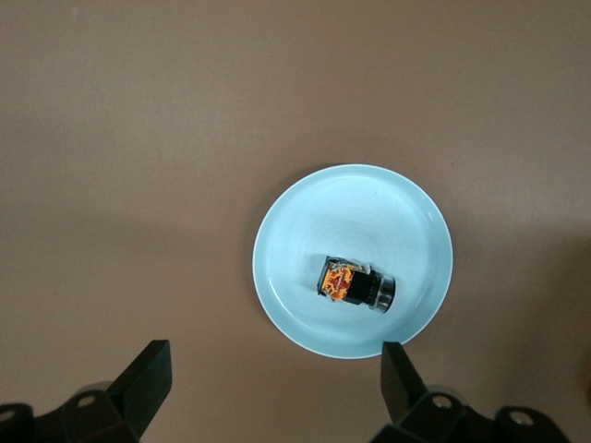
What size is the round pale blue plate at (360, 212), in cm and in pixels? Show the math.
Actual size ~ 18.5 cm
Edge pixels: (253, 261), (452, 261)
Size in the image = 452 - 253 = 199 px
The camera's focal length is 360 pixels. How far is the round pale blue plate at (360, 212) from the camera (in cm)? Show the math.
Depth = focal length * actual size / size in the image = 360 * 18.5 / 199 = 33.5 cm
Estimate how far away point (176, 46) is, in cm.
31.8
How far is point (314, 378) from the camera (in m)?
0.37
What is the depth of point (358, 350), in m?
0.35
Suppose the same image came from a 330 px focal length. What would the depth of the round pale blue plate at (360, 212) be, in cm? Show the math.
Depth = focal length * actual size / size in the image = 330 * 18.5 / 199 = 30.7 cm
